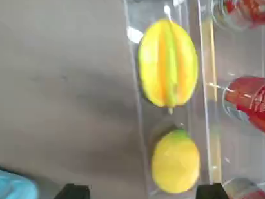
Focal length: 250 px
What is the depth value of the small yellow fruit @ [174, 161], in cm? The small yellow fruit @ [174, 161] sits about 30.7cm away.
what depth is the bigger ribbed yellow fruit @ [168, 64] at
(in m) Its depth is about 0.277m.
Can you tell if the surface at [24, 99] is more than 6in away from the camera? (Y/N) Y
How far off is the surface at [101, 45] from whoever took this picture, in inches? I'd say 13.1in.
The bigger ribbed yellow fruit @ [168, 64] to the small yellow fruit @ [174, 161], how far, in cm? Straight line: 12.1cm.
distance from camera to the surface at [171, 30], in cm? About 28.5cm.
